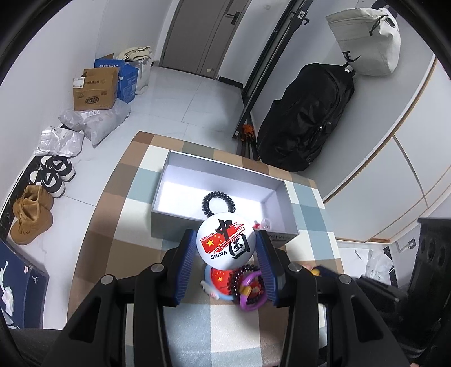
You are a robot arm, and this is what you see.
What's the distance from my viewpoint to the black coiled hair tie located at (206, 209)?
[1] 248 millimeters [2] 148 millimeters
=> [1] 248 millimeters
